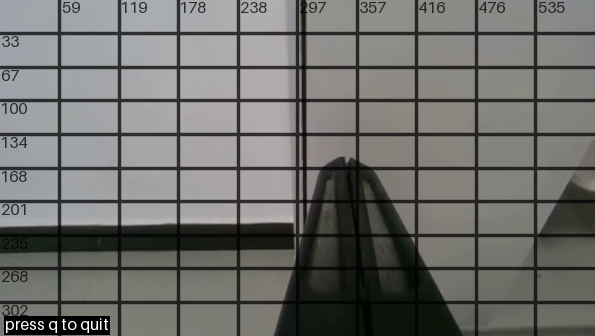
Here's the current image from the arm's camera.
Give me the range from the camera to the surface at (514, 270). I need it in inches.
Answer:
16
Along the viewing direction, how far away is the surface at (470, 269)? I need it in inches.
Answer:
15
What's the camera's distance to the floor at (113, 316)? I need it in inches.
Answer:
26
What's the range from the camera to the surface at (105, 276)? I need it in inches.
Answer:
29
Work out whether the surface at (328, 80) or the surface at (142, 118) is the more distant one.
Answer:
surface at (142, 118)
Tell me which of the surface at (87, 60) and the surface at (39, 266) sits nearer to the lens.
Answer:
surface at (87, 60)
